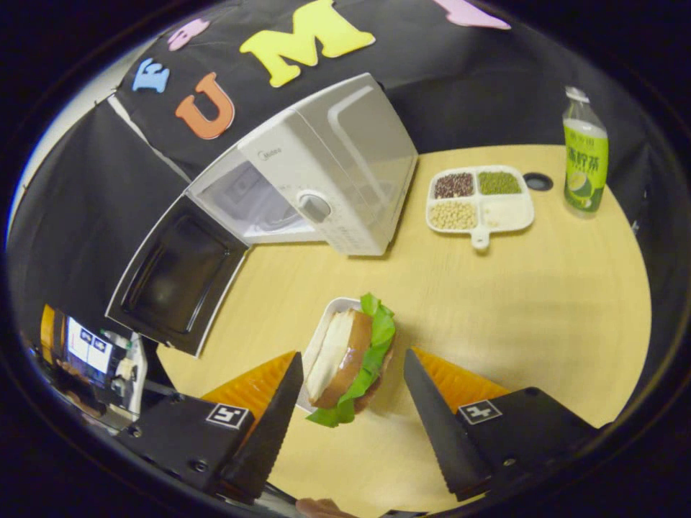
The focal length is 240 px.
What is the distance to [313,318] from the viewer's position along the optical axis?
332 millimetres

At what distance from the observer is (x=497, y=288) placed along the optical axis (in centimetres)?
22.3

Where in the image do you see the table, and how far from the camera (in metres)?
[528,302], 0.190 metres

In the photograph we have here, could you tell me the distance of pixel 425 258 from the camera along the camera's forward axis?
0.300m

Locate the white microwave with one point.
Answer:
(319,180)

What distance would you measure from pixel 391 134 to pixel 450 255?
0.256m

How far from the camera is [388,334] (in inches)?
5.54

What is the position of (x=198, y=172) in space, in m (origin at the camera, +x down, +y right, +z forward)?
(-0.452, -0.665, 0.827)

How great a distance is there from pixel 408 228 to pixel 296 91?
54.3cm

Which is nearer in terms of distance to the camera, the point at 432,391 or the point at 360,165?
the point at 432,391

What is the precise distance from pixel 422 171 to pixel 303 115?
0.319 metres

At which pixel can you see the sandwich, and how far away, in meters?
(353, 356), 0.134 meters

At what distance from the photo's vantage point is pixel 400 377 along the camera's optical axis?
0.709 ft

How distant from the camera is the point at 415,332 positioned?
0.244m

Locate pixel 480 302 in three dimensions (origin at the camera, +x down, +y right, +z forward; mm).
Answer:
(55, 152, 225)

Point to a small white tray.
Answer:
(321, 332)

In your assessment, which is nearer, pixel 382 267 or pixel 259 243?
pixel 382 267

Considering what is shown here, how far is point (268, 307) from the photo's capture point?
0.398 m

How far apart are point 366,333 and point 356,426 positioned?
165mm

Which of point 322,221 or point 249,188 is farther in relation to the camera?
point 249,188

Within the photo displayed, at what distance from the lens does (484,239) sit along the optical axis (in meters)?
0.254
